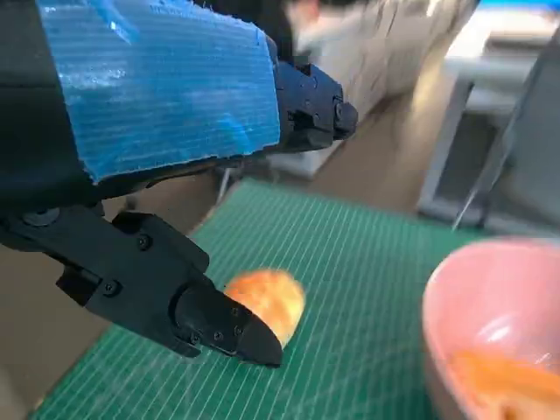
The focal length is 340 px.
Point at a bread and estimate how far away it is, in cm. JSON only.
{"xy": [269, 292], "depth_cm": 29.7}
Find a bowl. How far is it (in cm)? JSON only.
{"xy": [493, 293], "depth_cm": 29.3}
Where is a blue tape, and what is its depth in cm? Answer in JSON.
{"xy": [168, 80], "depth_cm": 6.0}
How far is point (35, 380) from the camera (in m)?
0.938
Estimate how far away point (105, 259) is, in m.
0.076
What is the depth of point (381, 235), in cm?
43.2
